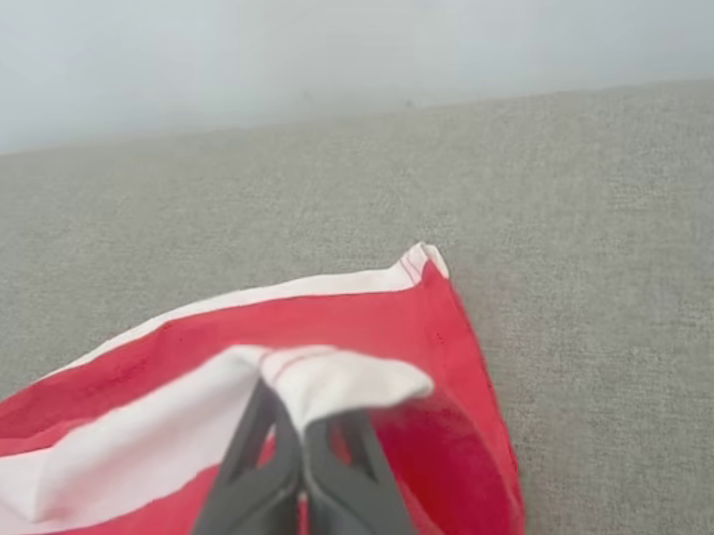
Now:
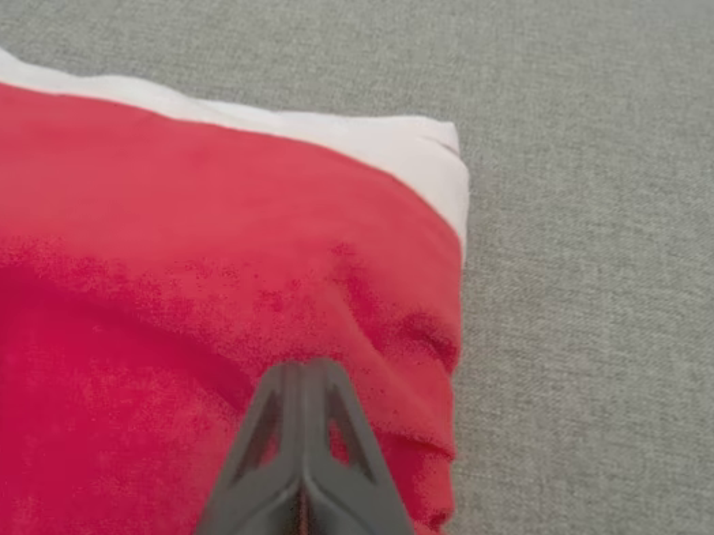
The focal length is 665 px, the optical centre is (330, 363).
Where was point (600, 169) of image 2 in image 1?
[663, 280]
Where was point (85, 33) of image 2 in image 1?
[308, 244]
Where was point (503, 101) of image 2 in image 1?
[590, 240]
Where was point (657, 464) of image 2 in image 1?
[697, 489]
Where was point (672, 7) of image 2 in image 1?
out of view
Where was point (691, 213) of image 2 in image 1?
out of view
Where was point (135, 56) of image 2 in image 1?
[340, 254]
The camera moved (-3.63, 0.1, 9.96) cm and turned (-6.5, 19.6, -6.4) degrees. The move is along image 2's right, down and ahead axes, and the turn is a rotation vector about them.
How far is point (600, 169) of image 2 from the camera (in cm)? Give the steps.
In image 1: (663, 280)
Lens distortion: small
With the camera's turn undone = (663, 280) rotated by (6.5, -19.6, 6.4) degrees = (425, 237)
Parallax in x = 425 - 600 = -175 px
Pixels from centre = 425 - 330 = 95 px
Depth = (focal length * move right - pixels from centre * move ahead) / parallax = (665 * (-3.63) - 95 * 9.96) / (-175) = (-2413.95 - 946.2) / (-175) = -3360.15 / (-175) = 19.2 cm
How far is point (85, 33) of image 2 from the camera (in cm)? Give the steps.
In image 1: (308, 244)
Lens distortion: small
With the camera's turn undone = (308, 244) rotated by (6.5, -19.6, 6.4) degrees = (84, 136)
Parallax in y = 136 - 33 = 103 px
Pixels from centre = 136 - 363 = -227 px
Depth = (focal length * move down - pixels from centre * move ahead) / parallax = (665 * 0.1 - (-227) * 9.96) / 103 = (66.5 - (-2260.92)) / 103 = 2327.42 / 103 = 22.6 cm
